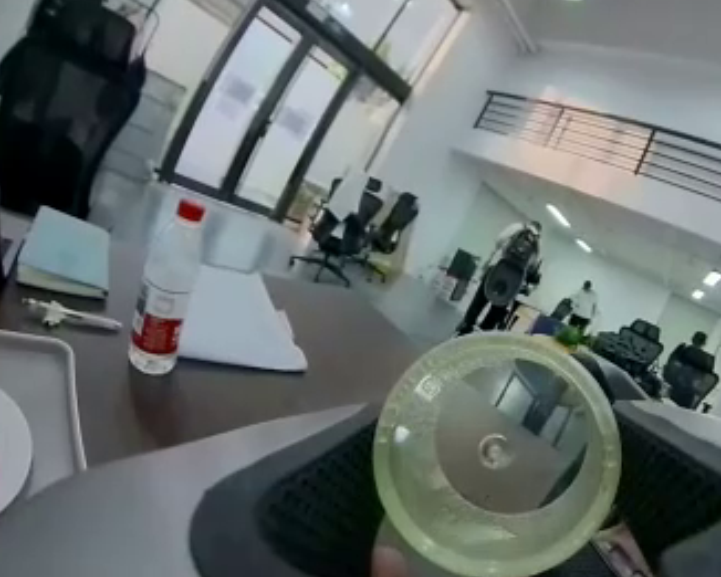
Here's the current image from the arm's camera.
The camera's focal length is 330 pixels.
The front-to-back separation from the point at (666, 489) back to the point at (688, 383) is 182 cm.
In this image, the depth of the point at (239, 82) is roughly 349 cm.
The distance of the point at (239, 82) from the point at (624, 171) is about 472 cm.
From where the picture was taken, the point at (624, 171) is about 306 cm away.
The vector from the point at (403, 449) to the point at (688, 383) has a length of 326 cm.
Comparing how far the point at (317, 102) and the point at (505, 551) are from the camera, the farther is the point at (317, 102).
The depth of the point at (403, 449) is 10 cm.
